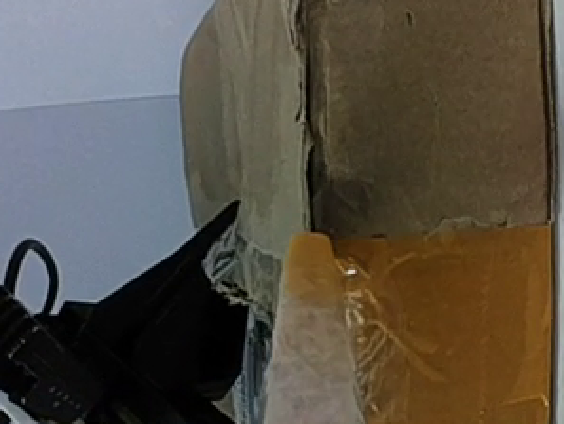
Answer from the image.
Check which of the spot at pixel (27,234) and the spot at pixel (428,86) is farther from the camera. The farther one is the spot at pixel (27,234).
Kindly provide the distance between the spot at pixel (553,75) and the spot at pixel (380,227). My estimate is 6.9 cm.
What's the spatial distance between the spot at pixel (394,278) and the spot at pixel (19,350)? About 11.6 cm apart.
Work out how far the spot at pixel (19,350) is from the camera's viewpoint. About 18.9 cm from the camera.
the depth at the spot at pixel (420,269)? Looks like 16.9 cm.
